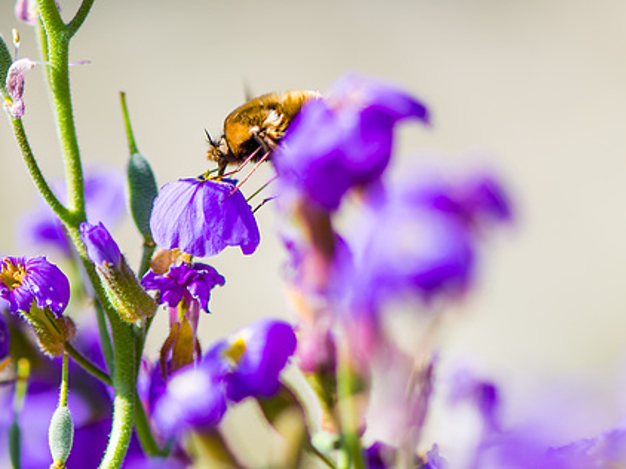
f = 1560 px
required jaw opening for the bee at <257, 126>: 5mm
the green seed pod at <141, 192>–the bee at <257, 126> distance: 18mm
